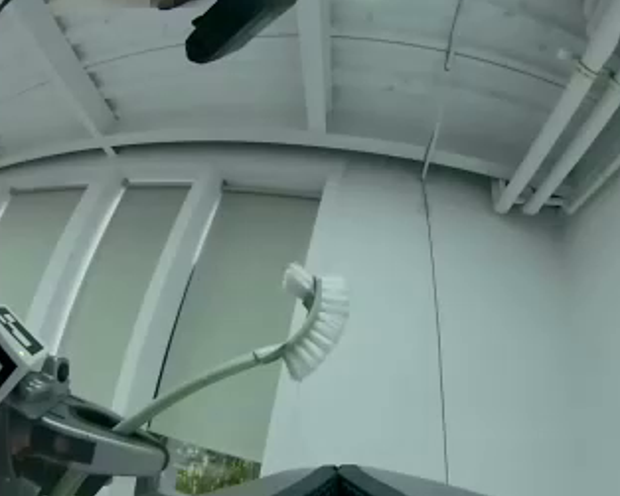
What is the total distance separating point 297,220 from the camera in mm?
1913

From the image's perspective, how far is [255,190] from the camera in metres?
2.082

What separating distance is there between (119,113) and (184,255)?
4.363 ft

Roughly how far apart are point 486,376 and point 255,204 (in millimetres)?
1715

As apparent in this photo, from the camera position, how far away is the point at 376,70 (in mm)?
1654

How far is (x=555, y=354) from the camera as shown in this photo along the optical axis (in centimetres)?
124.5

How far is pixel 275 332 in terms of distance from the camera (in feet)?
5.004

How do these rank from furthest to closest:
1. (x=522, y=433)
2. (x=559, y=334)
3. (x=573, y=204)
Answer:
1. (x=573, y=204)
2. (x=559, y=334)
3. (x=522, y=433)

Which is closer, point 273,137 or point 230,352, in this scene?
point 230,352

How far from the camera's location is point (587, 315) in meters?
1.209

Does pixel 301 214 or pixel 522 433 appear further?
pixel 301 214

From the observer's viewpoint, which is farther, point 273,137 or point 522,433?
point 273,137

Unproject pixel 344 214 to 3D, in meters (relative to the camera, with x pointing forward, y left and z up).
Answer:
(1.780, -0.200, 0.200)

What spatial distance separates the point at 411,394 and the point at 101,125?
2.734 meters

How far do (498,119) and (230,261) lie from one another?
73.75 inches

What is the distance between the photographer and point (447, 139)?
1.868 metres

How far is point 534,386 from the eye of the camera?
116.5 cm

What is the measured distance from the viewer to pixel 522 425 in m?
1.063

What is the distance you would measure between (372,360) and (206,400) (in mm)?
862

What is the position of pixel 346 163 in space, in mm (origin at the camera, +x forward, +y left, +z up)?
(2024, -236, 574)

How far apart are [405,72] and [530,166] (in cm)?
89.0

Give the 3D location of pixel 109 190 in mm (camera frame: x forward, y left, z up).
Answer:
(2069, 1462, 466)

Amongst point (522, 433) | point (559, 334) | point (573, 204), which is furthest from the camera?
point (573, 204)
